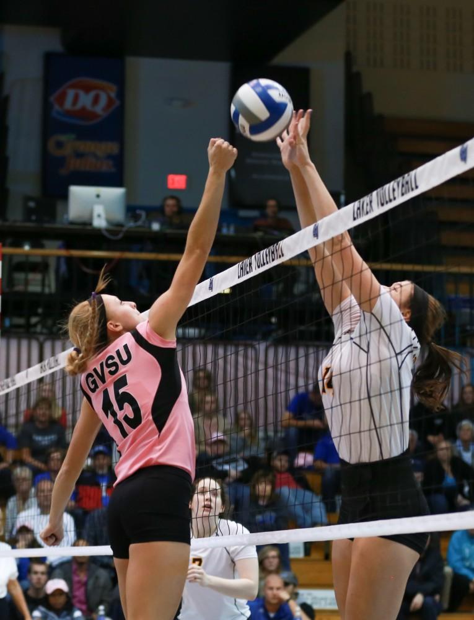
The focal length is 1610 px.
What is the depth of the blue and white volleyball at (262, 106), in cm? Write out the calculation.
Edge pixels: (262, 78), (262, 142)
Real span ≈ 27.7 cm
Span in pixels = 142 - 78 = 64 px
Distance = focal length * real span / span in pixels = 1610 * 27.7 / 64 = 696.8 cm
